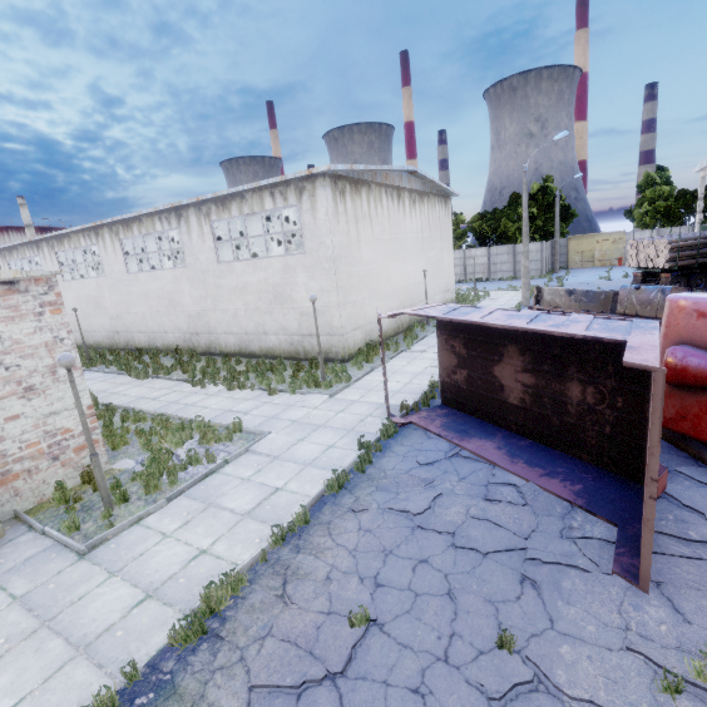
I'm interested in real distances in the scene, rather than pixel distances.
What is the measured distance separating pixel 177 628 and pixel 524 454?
7057mm

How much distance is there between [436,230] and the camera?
1069 inches

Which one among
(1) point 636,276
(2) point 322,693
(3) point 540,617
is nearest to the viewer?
(2) point 322,693

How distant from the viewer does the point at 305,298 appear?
18.1 m

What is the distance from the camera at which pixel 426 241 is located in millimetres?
25667

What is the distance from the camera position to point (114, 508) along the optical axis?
8.75 metres

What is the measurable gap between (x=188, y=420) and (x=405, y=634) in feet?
30.5

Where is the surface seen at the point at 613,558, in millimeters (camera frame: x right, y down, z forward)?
(3740, 2938, 5721)

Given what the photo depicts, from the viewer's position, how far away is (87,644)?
5558mm

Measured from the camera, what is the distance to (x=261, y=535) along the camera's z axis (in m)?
7.31

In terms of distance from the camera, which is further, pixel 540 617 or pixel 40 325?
pixel 40 325

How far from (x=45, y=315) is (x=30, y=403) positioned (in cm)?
199

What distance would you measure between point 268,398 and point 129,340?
1661cm

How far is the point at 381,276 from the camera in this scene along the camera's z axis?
2054 cm

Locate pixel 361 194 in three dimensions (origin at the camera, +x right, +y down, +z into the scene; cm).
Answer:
(39, -739, 1856)

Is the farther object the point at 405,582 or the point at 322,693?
the point at 405,582

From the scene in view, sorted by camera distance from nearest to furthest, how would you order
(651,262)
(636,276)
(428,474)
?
(428,474)
(651,262)
(636,276)

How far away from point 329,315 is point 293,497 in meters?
10.4

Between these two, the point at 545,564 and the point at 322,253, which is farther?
the point at 322,253

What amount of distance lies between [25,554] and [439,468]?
813cm

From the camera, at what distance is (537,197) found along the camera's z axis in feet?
151

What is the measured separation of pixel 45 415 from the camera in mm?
9333

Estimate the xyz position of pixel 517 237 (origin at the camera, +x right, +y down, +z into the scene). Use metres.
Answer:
(19.42, -13.80, 47.05)
